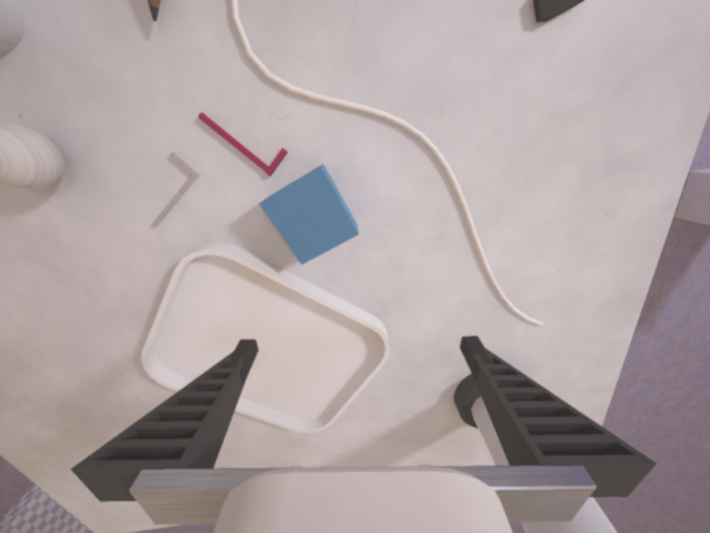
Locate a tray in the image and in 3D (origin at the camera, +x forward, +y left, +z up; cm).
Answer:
(287,331), at (28.2, 7.1, -6.8)

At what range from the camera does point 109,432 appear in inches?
13.41

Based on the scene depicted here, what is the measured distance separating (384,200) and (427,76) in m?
0.093

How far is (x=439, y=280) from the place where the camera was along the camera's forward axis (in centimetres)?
26.8

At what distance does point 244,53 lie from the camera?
18.6 cm

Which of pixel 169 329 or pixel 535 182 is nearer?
pixel 535 182

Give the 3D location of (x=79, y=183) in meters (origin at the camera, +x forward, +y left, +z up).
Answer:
(0.216, 0.221, 0.067)

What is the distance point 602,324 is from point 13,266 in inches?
23.18

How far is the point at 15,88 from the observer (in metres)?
0.189

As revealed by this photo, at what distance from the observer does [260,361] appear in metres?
0.298

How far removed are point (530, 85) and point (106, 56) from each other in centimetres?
30.0

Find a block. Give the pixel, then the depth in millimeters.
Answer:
[311,215], 206 millimeters

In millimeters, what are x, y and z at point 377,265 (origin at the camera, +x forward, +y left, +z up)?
(257, -21, 1)

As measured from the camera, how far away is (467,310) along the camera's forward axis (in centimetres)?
28.4

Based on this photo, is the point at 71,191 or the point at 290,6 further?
the point at 71,191

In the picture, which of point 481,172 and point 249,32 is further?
point 481,172

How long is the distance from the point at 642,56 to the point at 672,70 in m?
0.028

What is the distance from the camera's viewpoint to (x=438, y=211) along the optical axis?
0.238m

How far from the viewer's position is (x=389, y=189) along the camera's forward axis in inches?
8.98

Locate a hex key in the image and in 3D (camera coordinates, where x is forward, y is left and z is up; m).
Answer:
(243,149), at (0.206, 0.086, 0.089)
